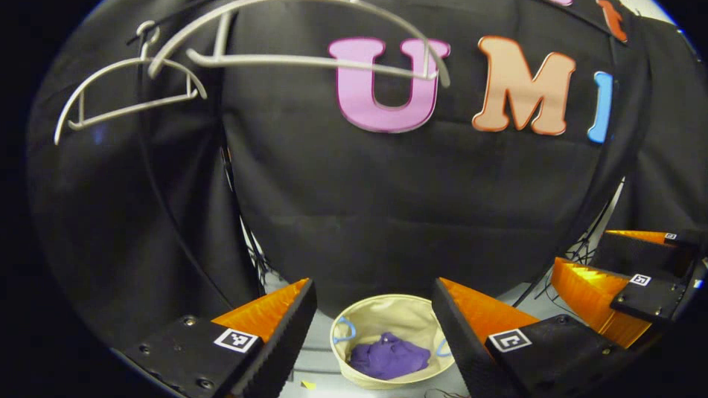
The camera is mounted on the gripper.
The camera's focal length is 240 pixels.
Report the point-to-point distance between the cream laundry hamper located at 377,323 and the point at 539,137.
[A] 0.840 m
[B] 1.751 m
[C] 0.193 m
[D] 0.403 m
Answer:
A
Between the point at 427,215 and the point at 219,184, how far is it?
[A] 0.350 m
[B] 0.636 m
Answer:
B
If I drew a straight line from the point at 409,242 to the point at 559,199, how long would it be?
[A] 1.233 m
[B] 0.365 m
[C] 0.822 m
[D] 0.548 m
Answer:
D
